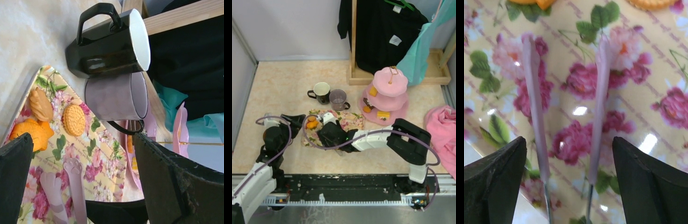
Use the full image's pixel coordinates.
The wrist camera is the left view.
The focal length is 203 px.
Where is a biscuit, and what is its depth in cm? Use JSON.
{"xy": [74, 119], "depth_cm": 29.6}
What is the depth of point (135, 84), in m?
0.361
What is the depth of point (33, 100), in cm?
22.8
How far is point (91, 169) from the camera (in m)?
0.340
